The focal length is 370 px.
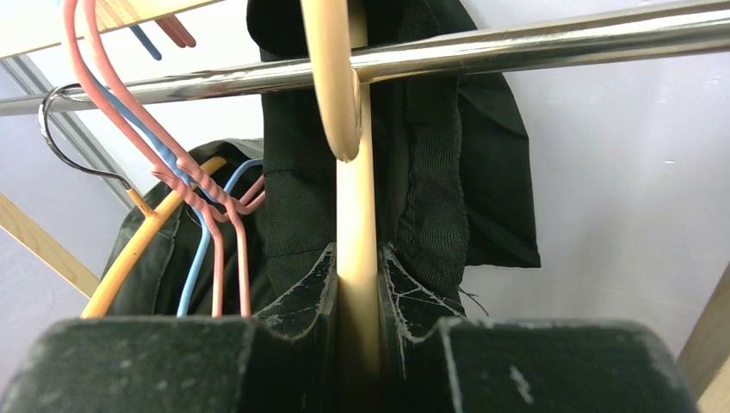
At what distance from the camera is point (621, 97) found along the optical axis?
266 millimetres

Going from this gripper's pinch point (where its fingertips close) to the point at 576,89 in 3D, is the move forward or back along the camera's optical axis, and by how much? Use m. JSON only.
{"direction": "forward", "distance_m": 0.126}

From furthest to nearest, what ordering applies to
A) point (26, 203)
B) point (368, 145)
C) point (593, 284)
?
1. point (26, 203)
2. point (593, 284)
3. point (368, 145)

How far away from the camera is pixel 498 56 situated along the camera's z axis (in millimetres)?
113

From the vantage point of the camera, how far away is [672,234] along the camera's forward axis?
31.2 cm

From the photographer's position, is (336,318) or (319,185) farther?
(319,185)

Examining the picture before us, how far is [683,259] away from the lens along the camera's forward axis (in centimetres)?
32.1

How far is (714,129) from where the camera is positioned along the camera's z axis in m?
0.254

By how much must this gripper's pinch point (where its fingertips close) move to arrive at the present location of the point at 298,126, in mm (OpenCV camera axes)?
(-29, -55, 24)

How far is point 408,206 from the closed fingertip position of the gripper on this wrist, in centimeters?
2.7

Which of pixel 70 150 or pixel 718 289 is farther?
pixel 70 150

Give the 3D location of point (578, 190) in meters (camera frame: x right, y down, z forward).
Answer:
(0.189, -0.015, 0.325)

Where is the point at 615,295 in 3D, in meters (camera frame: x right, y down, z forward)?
(0.260, 0.090, 0.379)

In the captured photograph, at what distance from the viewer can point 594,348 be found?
3.3cm

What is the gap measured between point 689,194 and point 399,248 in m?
0.274

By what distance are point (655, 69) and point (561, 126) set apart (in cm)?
6.8

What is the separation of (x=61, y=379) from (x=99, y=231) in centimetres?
85.9

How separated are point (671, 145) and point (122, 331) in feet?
1.145

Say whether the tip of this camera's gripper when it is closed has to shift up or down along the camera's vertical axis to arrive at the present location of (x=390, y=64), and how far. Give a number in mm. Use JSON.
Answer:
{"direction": "up", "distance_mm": 67}

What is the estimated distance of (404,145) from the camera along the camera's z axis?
0.506ft

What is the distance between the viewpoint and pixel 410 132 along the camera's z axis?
0.501 feet

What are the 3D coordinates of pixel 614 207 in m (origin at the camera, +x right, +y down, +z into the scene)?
(0.218, 0.000, 0.320)

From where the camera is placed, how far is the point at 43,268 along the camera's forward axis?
66.2cm

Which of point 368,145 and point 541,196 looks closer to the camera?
point 368,145

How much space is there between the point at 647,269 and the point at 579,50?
1.087 feet

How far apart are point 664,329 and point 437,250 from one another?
1.244ft

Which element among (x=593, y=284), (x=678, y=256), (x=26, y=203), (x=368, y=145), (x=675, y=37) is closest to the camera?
(x=675, y=37)
